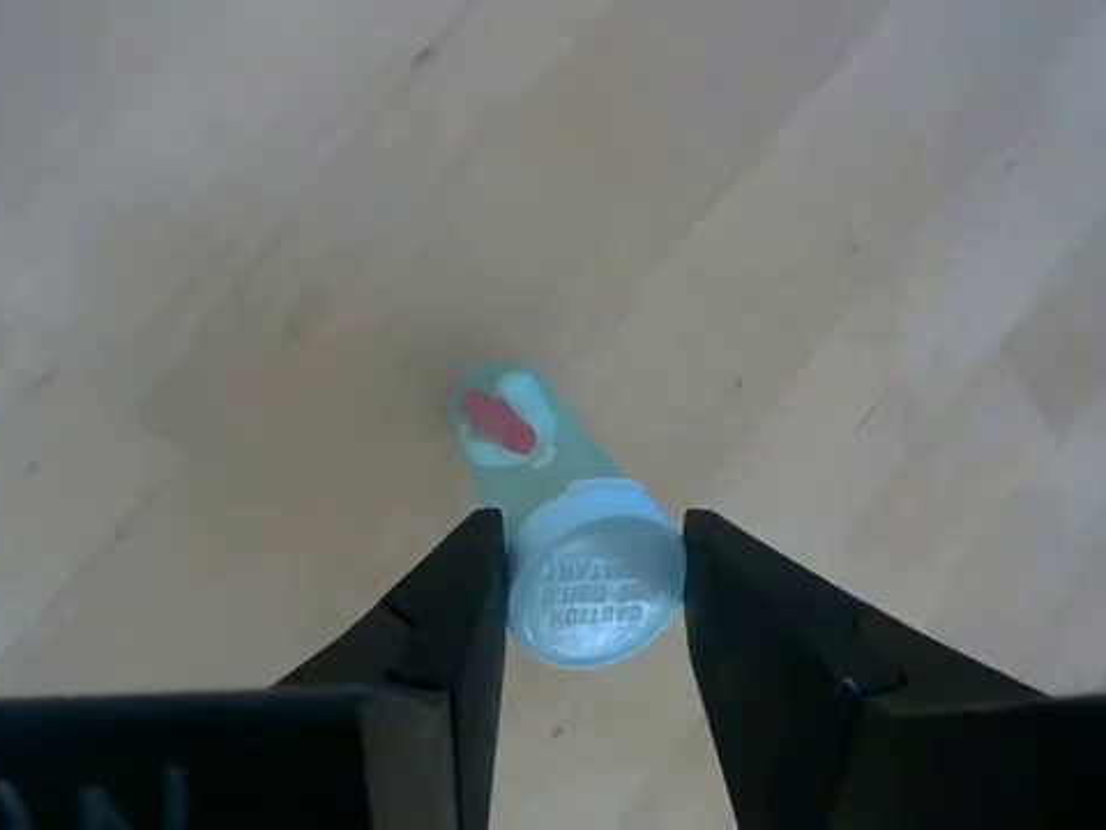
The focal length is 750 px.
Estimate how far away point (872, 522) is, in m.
0.208
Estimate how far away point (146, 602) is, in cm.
14.1
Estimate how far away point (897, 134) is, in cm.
18.7
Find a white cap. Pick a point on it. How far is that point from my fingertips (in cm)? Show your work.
Where the fingertips would meet: pixel (596, 552), depth ≈ 11.0 cm
White cap: pixel (600, 545), depth ≈ 9.8 cm
Ahead = object depth - fingertip depth = 9.8 - 11.0 = -1.2 cm
Right of the fingertips ≈ -0.1 cm
Down from the fingertips ≈ -0.3 cm
Straight-line distance = sqrt(ahead^2 + right^2 + down^2) = sqrt((-1.2)^2 + (-0.1)^2 + (-0.3)^2) = 1.2 cm
